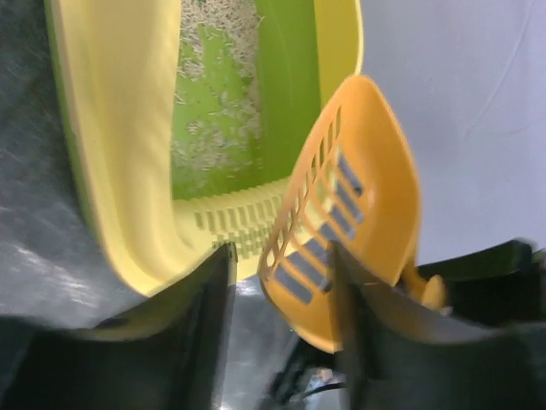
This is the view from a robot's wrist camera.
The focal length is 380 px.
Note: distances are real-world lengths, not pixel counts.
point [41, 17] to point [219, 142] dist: 18.9 centimeters.
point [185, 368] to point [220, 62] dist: 38.8 centimeters.
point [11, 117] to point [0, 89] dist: 1.9 centimeters.
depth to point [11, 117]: 26.7 centimeters.
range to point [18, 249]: 27.4 centimeters.
